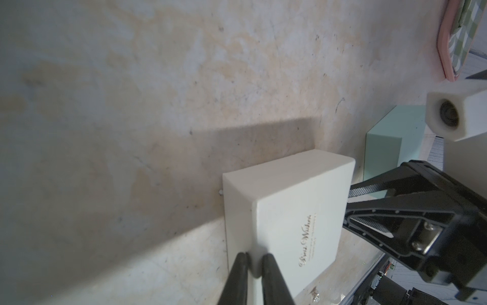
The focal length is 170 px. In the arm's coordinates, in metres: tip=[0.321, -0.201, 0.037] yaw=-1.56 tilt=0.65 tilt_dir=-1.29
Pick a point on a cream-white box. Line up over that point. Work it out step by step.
Cream-white box: pixel (284, 197)
Spot straight below the gripper: (236, 242)
Offset right in the image ≈ 0.015 m
Offset up in the image ≈ 0.034 m
Image right, in the arm's axes = (cos(yaw), sin(yaw)) = (cos(-1.56), sin(-1.56)) = (0.011, -1.000)
Image up, in the arm's axes = (-sin(yaw), cos(yaw)) = (1.000, 0.011)
Move = offset right × image right + offset up × image up = 0.015 × (0.011, -1.000) + 0.034 × (1.000, 0.011) = (0.034, -0.015) m
Target = tip + move = (0.321, -0.201) + (0.034, -0.015) = (0.355, -0.216) m
Distance to move = √(0.034² + (-0.015)²) = 0.037 m
Lined up to begin with (within 0.02 m)? 0.037 ≥ 0.02, so no
